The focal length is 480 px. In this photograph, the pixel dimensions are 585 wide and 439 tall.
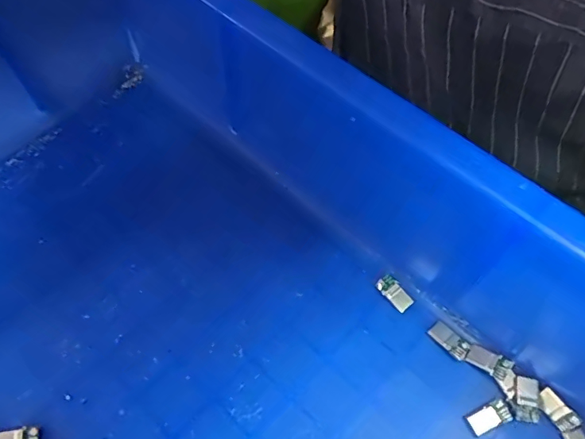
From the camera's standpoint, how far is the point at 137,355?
18.3cm

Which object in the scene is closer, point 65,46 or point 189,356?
point 189,356

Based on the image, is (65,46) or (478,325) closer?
(478,325)

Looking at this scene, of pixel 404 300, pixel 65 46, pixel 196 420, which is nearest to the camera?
pixel 196 420

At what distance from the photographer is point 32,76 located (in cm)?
21.1

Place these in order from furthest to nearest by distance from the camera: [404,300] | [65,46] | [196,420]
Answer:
[65,46], [404,300], [196,420]

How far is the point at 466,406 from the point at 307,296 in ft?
0.23

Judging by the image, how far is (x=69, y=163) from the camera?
0.23m

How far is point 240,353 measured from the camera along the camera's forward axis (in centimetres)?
18.3

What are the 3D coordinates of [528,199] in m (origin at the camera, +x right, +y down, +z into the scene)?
(0.068, -0.006, 0.140)

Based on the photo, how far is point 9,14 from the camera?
180 millimetres

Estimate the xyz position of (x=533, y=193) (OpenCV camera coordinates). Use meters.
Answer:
(0.069, -0.007, 0.139)

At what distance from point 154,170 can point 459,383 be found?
0.527 ft

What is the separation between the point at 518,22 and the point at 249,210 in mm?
129

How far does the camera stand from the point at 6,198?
216 millimetres

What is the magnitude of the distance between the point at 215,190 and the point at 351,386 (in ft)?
0.34

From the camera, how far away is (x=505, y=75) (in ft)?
0.70

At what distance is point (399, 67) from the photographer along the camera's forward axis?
0.767 ft

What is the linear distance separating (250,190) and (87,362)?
3.85 inches

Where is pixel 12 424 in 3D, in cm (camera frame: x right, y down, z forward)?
(-10.0, 7.3, 16.8)

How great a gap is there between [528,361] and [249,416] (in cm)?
10.5

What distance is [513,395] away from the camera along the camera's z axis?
175mm
